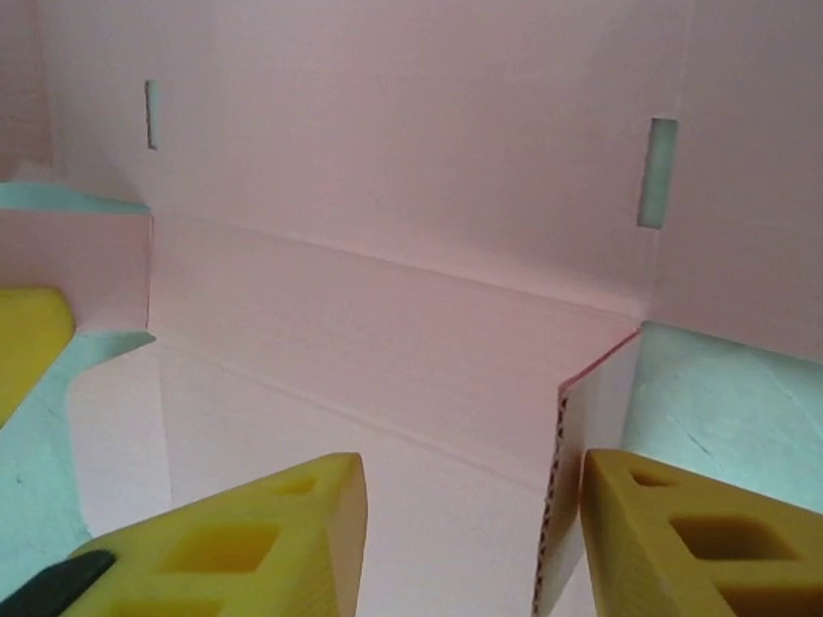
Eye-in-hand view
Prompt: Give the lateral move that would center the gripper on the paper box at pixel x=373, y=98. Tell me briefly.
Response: Estimate: 0.022 m to the left.

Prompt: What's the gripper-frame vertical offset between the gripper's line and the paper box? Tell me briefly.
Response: Moving 0.043 m up aligns it.

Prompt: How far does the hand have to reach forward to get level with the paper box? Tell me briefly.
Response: Close to 0.074 m.

